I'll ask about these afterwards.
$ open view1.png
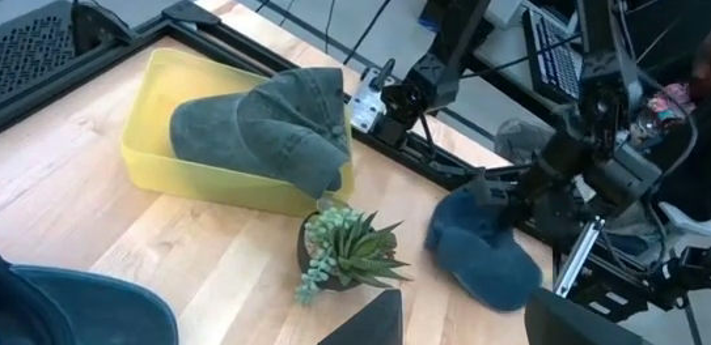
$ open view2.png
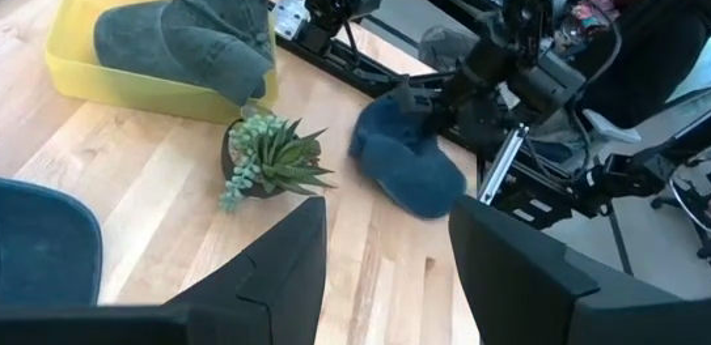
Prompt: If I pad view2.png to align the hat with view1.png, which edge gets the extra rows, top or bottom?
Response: top

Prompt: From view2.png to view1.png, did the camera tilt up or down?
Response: up

